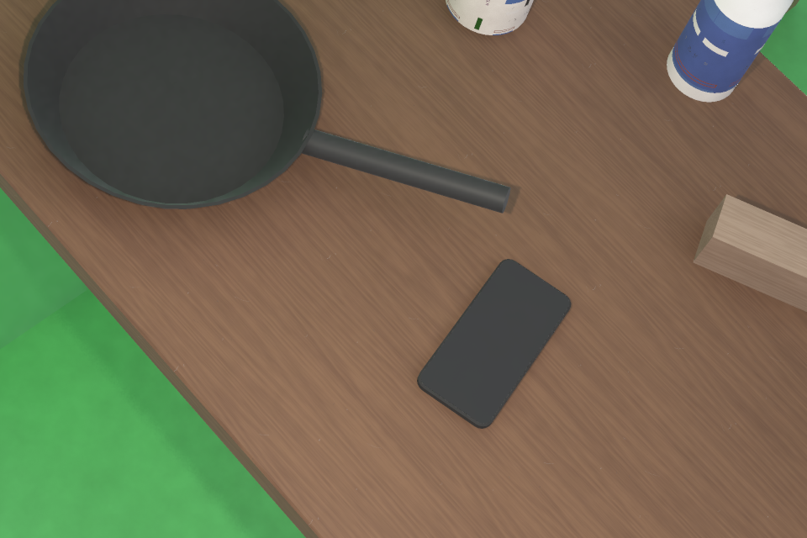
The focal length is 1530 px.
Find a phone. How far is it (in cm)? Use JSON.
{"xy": [493, 343], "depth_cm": 122.7}
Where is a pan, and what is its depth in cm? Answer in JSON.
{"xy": [196, 102], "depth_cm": 128.3}
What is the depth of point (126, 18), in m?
1.31
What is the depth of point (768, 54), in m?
2.61
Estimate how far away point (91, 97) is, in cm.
126.7
